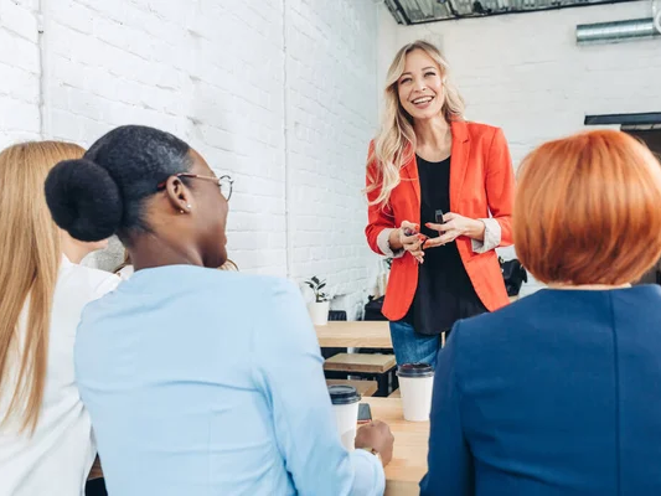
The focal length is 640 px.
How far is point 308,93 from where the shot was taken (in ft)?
13.5

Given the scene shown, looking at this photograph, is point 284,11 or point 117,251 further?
point 284,11

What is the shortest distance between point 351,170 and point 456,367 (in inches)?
166

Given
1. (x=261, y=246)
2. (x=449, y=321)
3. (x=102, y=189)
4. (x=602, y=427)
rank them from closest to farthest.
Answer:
1. (x=602, y=427)
2. (x=102, y=189)
3. (x=449, y=321)
4. (x=261, y=246)

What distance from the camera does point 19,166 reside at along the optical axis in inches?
59.0

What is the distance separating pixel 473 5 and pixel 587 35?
1022 millimetres

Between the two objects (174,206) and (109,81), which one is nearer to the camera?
(174,206)

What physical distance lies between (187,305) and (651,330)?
0.61 m

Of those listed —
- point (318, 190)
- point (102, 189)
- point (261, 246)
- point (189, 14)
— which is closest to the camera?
point (102, 189)

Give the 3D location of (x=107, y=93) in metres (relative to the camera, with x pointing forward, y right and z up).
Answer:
(2.29, -0.79, 0.55)

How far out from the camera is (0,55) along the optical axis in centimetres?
184

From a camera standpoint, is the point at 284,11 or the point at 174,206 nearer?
the point at 174,206

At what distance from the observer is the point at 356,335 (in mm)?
3100

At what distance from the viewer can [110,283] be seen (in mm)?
1548

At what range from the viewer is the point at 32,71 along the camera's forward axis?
77.5 inches

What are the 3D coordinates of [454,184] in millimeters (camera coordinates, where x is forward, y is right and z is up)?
(1963, 381, 196)

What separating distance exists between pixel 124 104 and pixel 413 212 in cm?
116

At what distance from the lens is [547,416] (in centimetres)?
79

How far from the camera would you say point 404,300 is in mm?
1950

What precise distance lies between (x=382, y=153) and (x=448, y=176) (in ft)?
0.73

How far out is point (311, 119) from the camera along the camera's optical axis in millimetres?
4174

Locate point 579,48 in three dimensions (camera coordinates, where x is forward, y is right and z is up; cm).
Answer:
(564, 221, 176)

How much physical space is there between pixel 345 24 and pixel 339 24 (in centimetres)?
16
